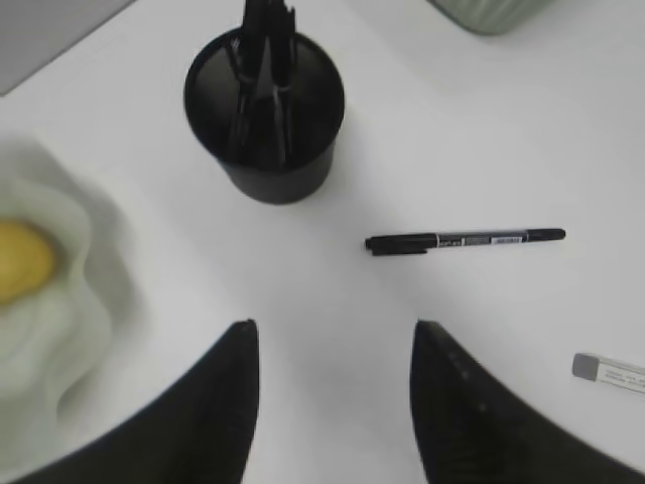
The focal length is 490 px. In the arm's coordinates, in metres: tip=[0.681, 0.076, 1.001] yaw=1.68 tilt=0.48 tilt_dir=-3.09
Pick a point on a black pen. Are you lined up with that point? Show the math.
Black pen: pixel (415, 244)
Where the gripper would land: (318, 305)
Offset right in the image ~ 0.066 m
Offset up in the image ~ 0.042 m
Image right, in the arm's axes = (cos(yaw), sin(yaw)) = (cos(1.68), sin(1.68)) = (-0.109, 0.994)
Image up, in the arm's axes = (-sin(yaw), cos(yaw)) = (-0.994, -0.109)
Move = offset right * image right + offset up * image up = 0.066 * (-0.109, 0.994) + 0.042 * (-0.994, -0.109) = (-0.049, 0.061) m
Target = tip + move = (0.681, 0.076) + (-0.049, 0.061) = (0.632, 0.137) m
Distance to move = sqrt((-0.049)**2 + 0.061**2) = 0.078 m
Lined up (within 0.02 m)? 0.078 >= 0.02, so no
